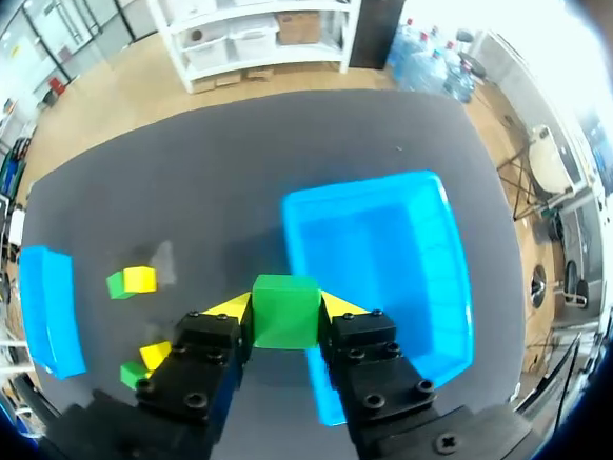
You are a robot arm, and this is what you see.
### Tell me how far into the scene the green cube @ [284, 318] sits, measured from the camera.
Approx. 10.1 cm.

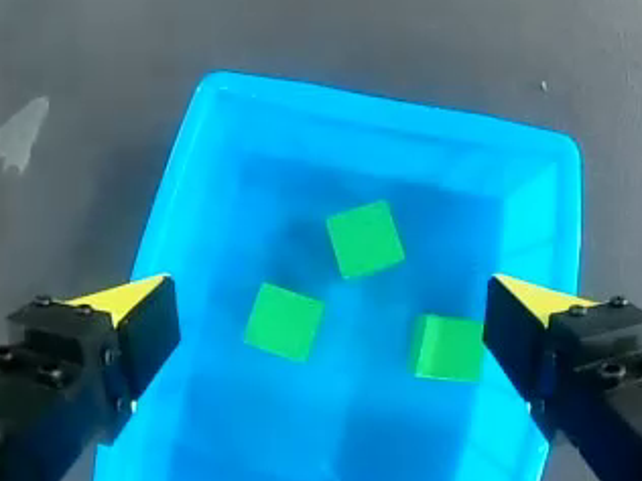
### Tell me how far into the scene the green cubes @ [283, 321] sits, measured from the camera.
Approx. 18.7 cm.

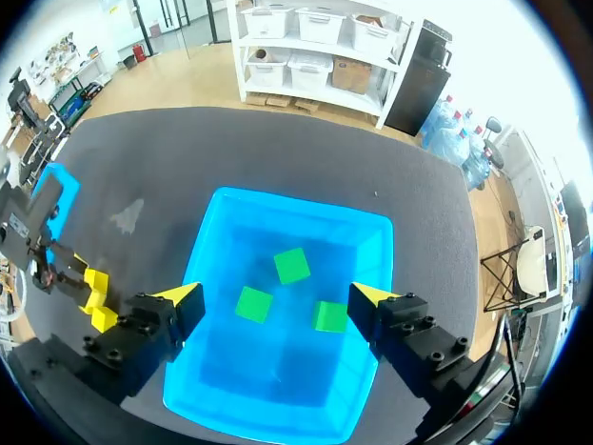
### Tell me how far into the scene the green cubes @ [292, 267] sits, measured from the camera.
Approx. 18.8 cm.

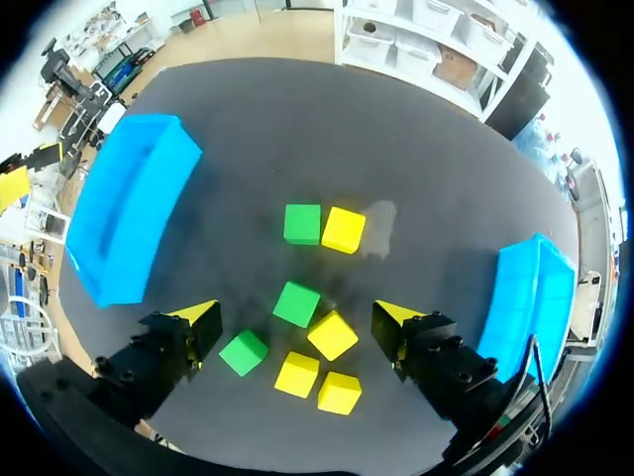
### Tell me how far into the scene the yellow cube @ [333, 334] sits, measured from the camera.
Approx. 14.2 cm.

